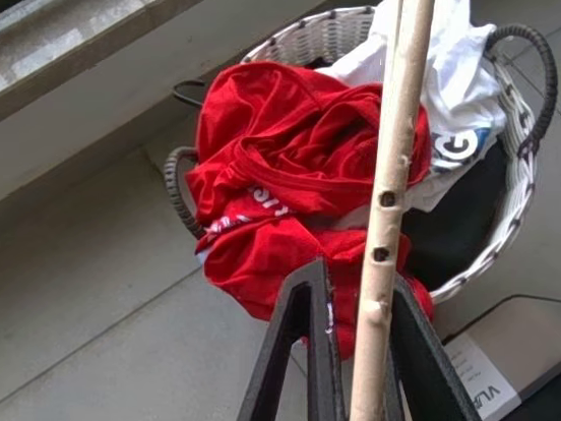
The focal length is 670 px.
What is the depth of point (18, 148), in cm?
95.1
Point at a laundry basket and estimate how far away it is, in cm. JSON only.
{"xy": [326, 35], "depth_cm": 79.5}
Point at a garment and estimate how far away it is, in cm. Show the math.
Pixel: (281, 177)
Edges: (191, 195), (344, 213)
Span in the image = sqrt((344 - 191)^2 + (213 - 195)^2) = 154 px
True span ≈ 15.7 cm
Depth = focal length * true span / span in the image = 670 * 15.7 / 154 = 68.3 cm
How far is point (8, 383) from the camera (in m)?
1.017
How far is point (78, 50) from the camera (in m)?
0.861
